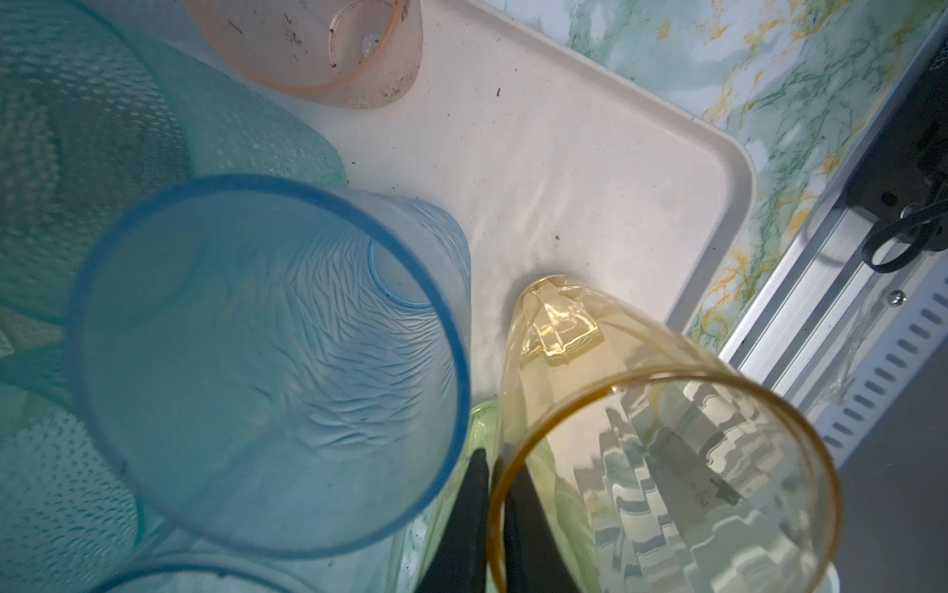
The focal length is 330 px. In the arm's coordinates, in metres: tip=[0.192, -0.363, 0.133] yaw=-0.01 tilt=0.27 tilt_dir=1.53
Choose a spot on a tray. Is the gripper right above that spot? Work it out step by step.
Tray: pixel (584, 182)
Spot straight below the gripper: (489, 320)
Gap right in the picture ≈ 0.056 m
Gap up in the picture ≈ 0.080 m
Picture right, in the arm's axes = (cos(yaw), sin(yaw)) = (cos(-0.01), sin(-0.01)) = (1.000, -0.010)
Picture up, in the arm's axes = (-sin(yaw), cos(yaw)) = (0.010, 1.000)
Move = gap right × picture right + gap up × picture up = 0.056 × (1.000, -0.010) + 0.080 × (0.010, 1.000) = (0.057, 0.079) m
Target = tip + move = (0.192, -0.363) + (0.057, 0.079) = (0.249, -0.284) m
Distance to move = √(0.057² + 0.079²) = 0.097 m
Lined up (within 0.02 m)? 0.097 ≥ 0.02, so no
